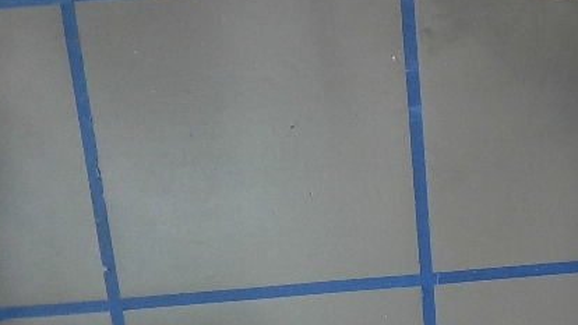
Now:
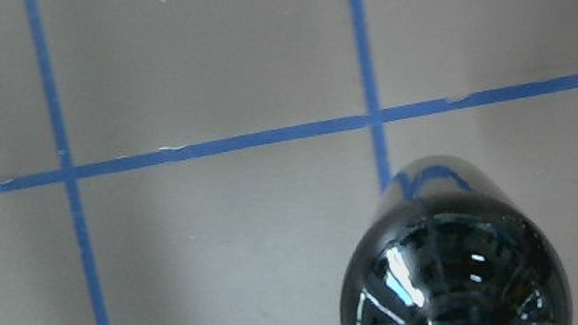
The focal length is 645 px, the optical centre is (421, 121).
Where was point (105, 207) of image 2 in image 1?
out of view
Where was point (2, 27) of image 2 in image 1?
out of view
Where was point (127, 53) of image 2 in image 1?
out of view
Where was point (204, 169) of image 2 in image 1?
out of view
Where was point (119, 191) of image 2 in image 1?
out of view
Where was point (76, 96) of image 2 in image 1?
out of view
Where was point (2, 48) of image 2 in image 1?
out of view
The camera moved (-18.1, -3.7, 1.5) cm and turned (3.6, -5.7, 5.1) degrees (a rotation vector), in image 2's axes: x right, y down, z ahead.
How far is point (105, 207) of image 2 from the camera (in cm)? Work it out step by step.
Same point in image 1: out of view, so can't triangulate
Estimated depth ≈ 49.7 cm
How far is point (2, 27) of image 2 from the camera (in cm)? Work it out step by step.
Same point in image 1: out of view, so can't triangulate
Estimated depth ≈ 48.5 cm
